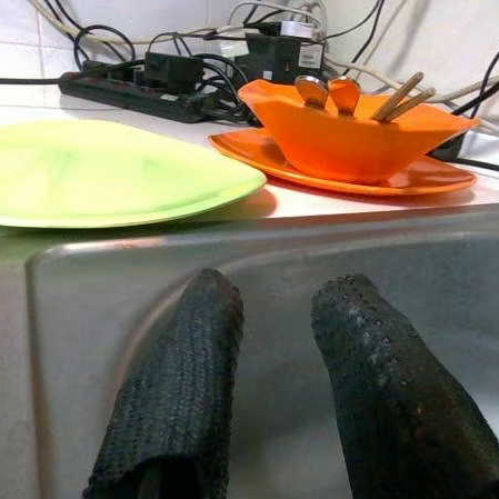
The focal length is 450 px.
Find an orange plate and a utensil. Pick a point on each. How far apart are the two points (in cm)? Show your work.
Orange plate: at (252, 147), depth ~ 41.1 cm
Utensil: at (343, 89), depth ~ 28.1 cm
Difference in the image plane ~ 5.8 cm
Depth difference = 41.1 - 28.1 = 13.0 cm
Total distance = sqrt(difference in the image plane**2 + depth difference**2) = sqrt(5.8**2 + 13.0**2) = 14.2 cm
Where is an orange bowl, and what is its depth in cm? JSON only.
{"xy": [329, 156], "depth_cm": 32.9}
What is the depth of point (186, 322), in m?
0.08
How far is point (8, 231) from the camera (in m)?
0.22
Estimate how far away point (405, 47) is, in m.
0.60
